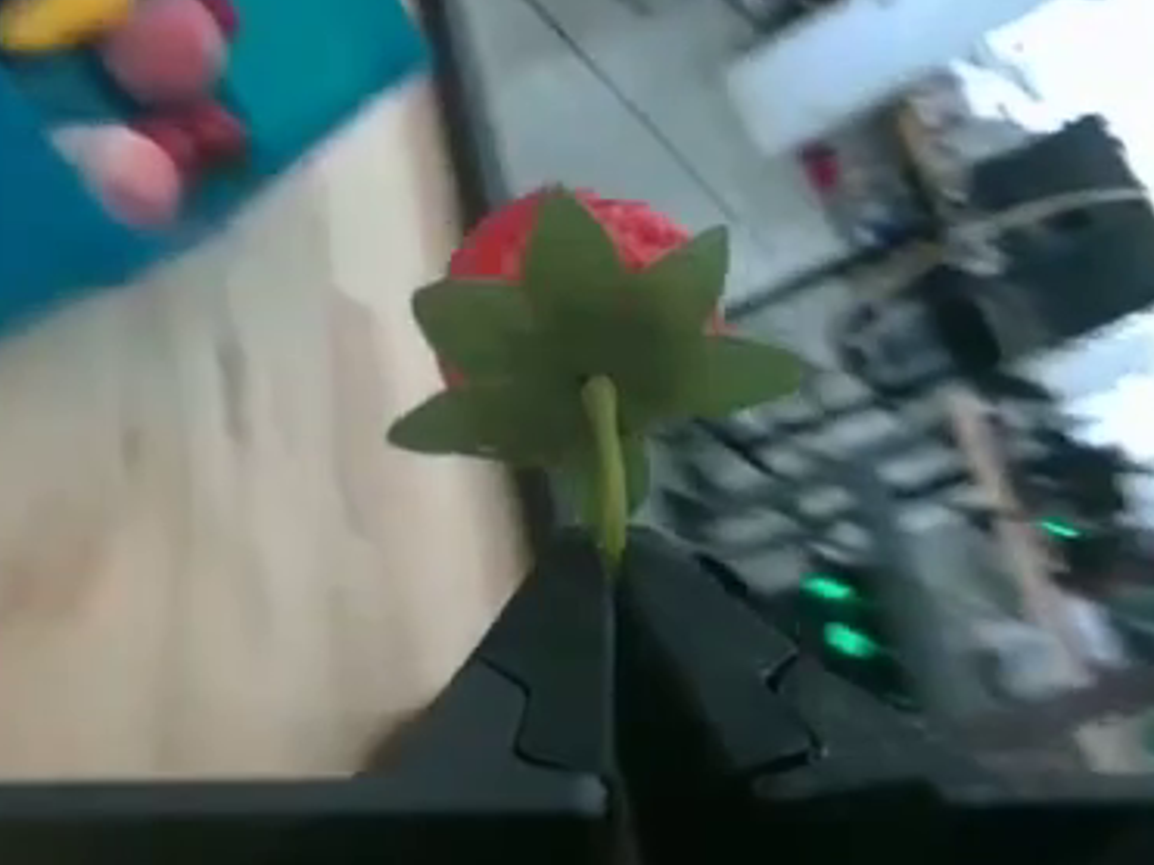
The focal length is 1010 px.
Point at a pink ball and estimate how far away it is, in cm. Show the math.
Location: (166, 45)
Edge pixels: (129, 91), (210, 10)
Apparent size = sqrt((210 - 129)**2 + (91 - 10)**2) = 115 px
Real size ~ 3.3 cm
Distance from the camera = focal length * real size / apparent size = 1010 * 3.3 / 115 = 29.0 cm
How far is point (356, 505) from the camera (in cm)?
32.0
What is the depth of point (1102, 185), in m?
2.672
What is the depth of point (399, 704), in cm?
30.2
